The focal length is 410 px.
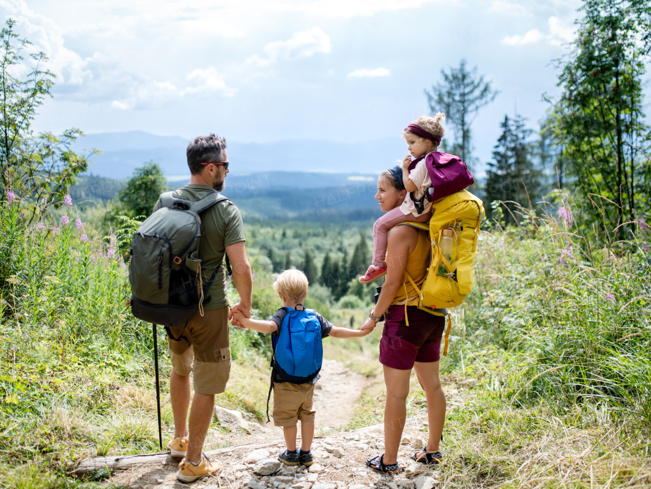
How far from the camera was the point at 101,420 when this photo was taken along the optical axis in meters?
3.13

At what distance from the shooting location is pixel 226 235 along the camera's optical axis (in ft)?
8.08

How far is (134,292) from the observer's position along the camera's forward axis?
7.63 ft

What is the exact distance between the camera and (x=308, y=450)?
2.77 metres

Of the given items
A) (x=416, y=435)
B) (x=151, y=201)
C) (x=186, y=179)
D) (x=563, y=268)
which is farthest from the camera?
(x=186, y=179)

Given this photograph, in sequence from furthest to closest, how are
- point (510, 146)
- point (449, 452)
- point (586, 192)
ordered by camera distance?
point (510, 146), point (586, 192), point (449, 452)

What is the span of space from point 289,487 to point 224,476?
444 millimetres

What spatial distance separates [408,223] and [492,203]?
13.4 ft

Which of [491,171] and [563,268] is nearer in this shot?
[563,268]

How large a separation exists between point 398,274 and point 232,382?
3397mm

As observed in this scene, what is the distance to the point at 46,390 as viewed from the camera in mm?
3057

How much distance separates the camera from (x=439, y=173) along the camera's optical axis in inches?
88.4

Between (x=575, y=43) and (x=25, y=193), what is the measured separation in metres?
9.42

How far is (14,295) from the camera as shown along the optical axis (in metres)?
3.88

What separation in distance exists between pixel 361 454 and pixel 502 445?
97 centimetres

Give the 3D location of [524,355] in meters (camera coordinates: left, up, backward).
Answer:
(-1.87, -1.05, -3.96)

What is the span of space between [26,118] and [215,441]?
5.92m

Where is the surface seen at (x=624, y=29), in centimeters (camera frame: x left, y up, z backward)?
(-519, 373, -736)

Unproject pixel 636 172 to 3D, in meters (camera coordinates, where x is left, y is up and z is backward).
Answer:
(-5.45, 1.25, -7.43)

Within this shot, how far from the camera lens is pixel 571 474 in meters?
2.30

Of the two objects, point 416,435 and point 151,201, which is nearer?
point 416,435

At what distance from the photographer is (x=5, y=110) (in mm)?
6047

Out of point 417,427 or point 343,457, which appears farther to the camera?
point 417,427
